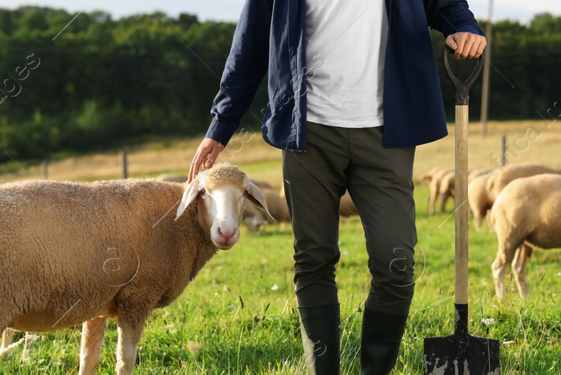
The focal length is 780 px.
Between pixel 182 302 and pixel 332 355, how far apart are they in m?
3.01

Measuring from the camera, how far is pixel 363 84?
12.3 feet

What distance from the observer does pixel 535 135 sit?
36.4 m

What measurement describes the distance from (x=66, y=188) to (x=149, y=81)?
6191cm

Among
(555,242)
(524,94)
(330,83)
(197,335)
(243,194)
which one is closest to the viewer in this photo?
(330,83)

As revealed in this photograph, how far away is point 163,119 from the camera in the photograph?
2520 inches

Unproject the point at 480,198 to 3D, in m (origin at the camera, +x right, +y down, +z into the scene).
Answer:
(3.49, 0.18, 13.76)

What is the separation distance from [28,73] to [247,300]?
62.6 meters

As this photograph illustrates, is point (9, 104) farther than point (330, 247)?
Yes

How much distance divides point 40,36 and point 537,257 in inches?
2458

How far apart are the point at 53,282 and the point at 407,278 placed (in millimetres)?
1742

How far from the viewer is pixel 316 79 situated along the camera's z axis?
3783mm

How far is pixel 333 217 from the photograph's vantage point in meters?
3.87

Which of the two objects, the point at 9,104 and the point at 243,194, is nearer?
the point at 243,194

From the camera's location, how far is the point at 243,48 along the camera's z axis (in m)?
4.05

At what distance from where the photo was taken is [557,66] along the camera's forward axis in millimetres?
64301

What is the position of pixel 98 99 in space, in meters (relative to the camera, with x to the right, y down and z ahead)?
(-15.74, -7.61, 66.22)

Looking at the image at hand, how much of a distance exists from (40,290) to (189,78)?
198 ft

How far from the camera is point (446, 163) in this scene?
33881 mm

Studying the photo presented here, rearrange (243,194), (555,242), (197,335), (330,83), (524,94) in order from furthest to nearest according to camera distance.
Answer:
(524,94) → (555,242) → (197,335) → (243,194) → (330,83)

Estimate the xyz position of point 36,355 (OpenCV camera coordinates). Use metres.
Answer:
(-1.59, 1.08, 5.10)

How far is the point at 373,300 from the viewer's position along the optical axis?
12.7 feet

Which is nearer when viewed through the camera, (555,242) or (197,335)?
(197,335)
